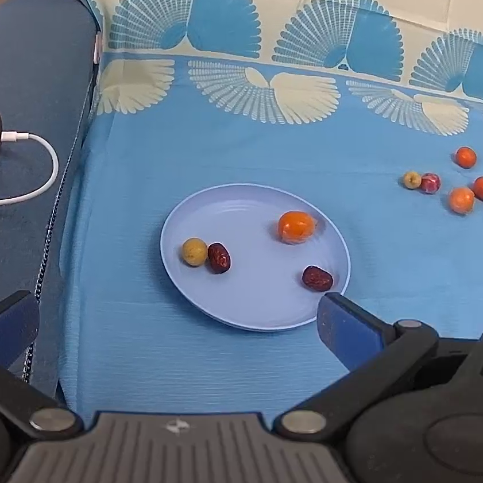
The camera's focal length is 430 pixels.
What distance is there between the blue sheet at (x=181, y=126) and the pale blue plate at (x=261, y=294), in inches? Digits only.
12.3
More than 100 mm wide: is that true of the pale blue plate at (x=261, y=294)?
yes
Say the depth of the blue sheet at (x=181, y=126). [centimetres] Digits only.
63.5
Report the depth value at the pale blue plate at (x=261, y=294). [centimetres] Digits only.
40.9
